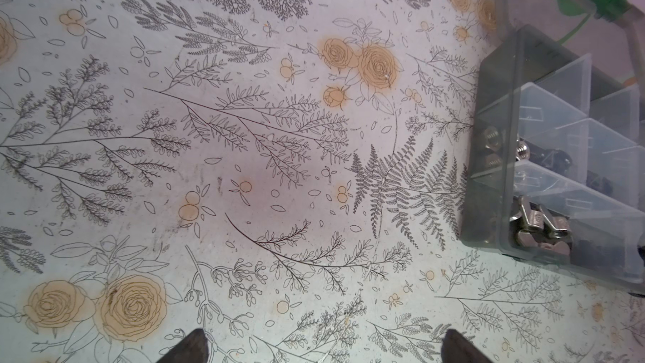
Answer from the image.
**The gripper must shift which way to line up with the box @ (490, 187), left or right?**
right

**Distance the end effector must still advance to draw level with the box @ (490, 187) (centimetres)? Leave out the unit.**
13.2

